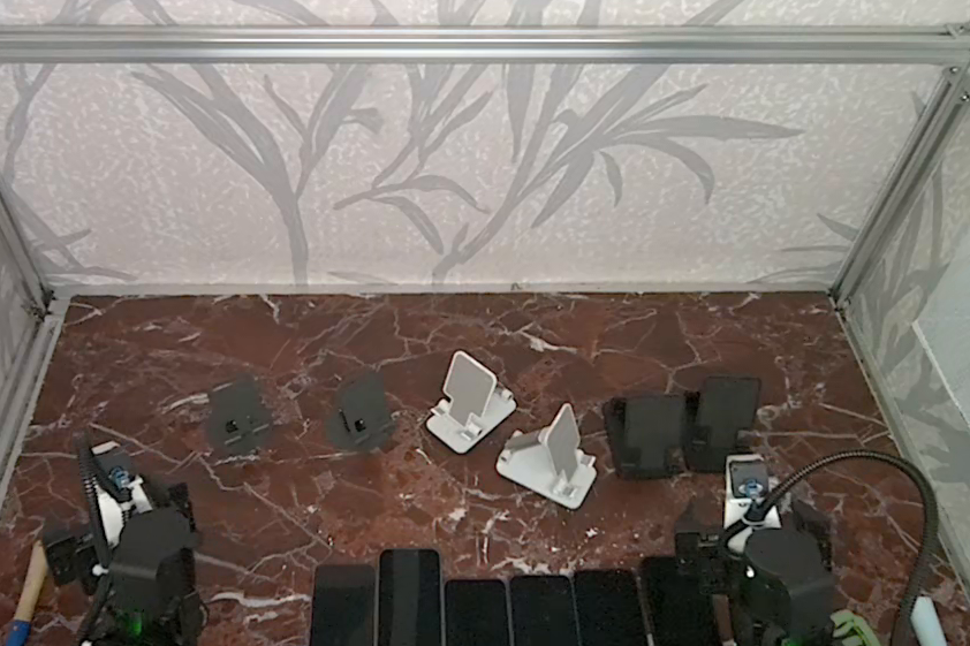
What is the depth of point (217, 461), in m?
1.065
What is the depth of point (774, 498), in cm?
74.4
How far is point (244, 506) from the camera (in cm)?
102.3
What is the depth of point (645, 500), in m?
1.017
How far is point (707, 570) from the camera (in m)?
0.816
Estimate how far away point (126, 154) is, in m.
1.113
